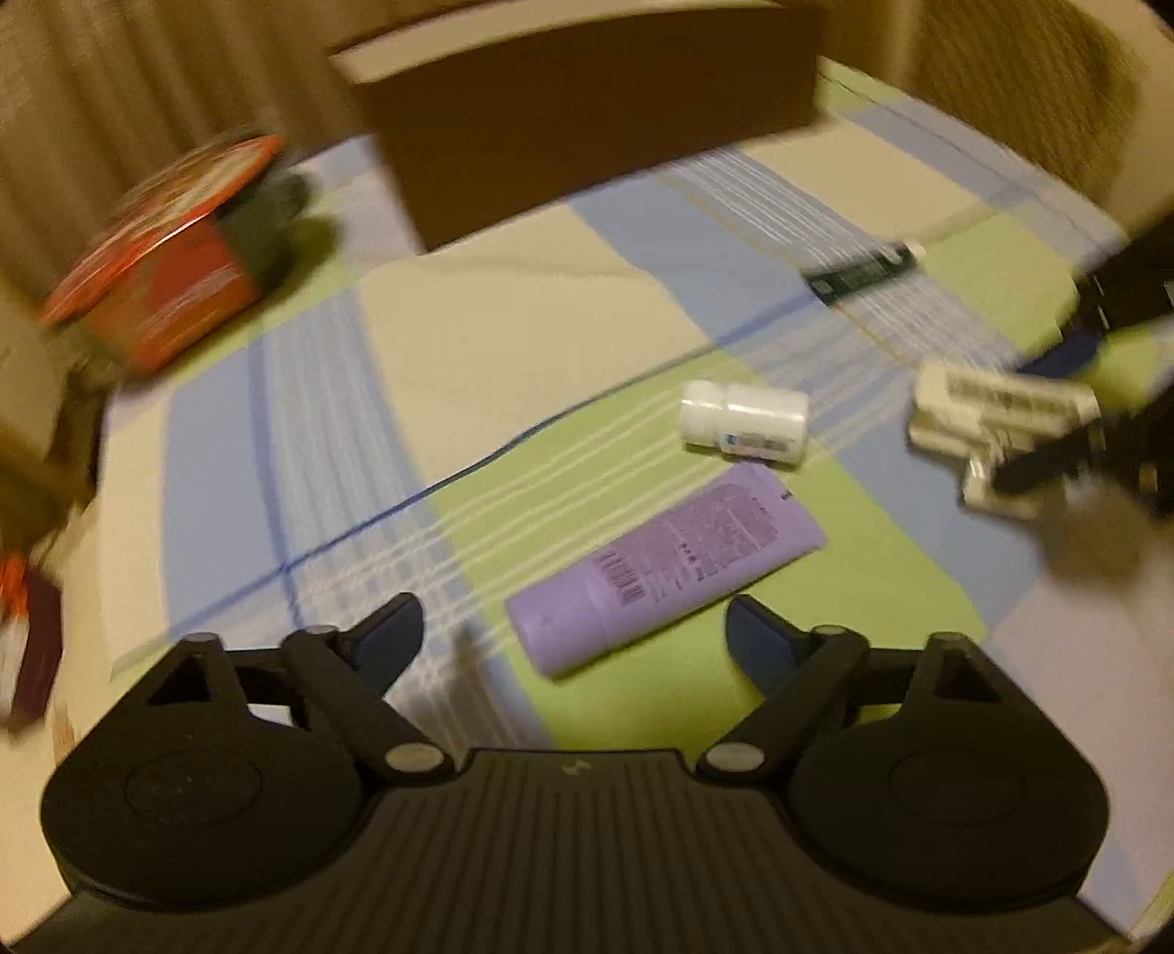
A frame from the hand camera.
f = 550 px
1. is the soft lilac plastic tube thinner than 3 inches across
Yes
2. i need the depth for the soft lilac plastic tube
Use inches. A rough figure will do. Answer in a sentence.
That's 7 inches.
